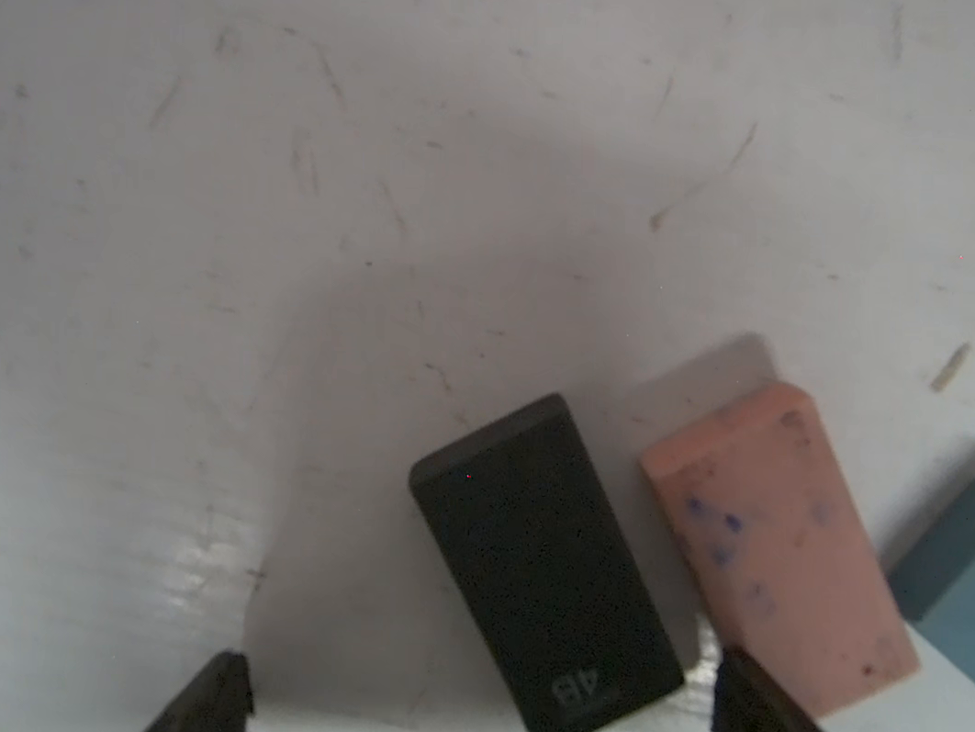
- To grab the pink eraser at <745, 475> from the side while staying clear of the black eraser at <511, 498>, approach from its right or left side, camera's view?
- right
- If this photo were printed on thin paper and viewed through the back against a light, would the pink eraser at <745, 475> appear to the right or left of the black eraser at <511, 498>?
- left
